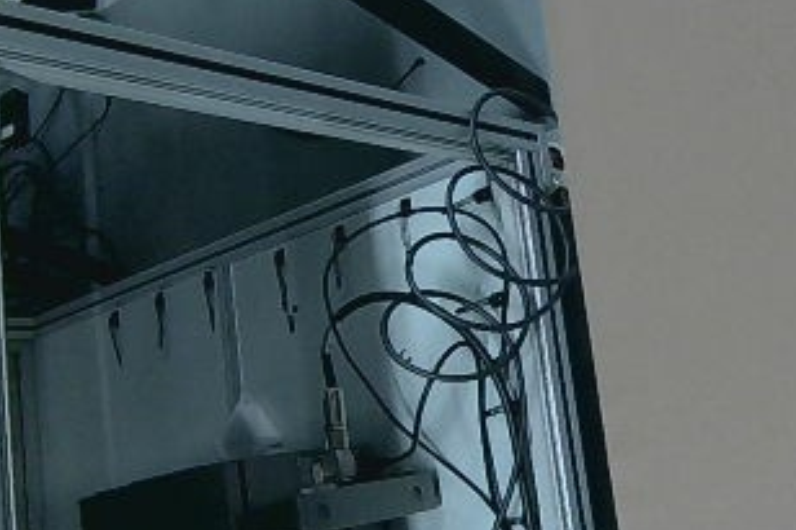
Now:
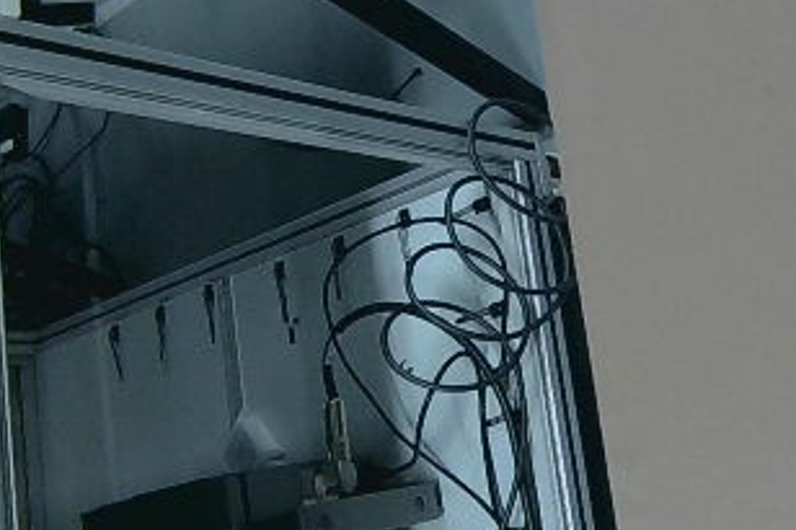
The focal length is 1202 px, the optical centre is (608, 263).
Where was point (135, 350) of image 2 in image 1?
[134, 337]
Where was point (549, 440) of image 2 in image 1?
[547, 431]
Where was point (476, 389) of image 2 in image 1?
[476, 379]
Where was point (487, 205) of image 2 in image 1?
[488, 195]
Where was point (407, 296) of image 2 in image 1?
[407, 285]
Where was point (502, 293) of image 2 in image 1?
[502, 283]
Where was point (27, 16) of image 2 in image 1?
[28, 1]
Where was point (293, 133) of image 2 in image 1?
[294, 121]
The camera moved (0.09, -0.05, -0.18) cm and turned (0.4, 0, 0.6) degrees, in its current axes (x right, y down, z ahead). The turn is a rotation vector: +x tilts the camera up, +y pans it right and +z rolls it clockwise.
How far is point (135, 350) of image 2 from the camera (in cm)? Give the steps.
Match in image 1: (134, 337)
Lens distortion: small
Without the rotation = (134, 337) rotated by (-0.4, 0, -0.6) degrees = (135, 350)
Disparity in x = 135 - 135 = 0 px, too small to triangulate
Estimated depth: about 174.2 cm
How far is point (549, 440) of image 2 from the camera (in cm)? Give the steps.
Match in image 1: (547, 431)
Lens distortion: small
Without the rotation = (547, 431) rotated by (-0.4, 0, -0.6) degrees = (549, 440)
Disparity in x = 549 - 549 = 0 px, too small to triangulate
Estimated depth: about 126.9 cm
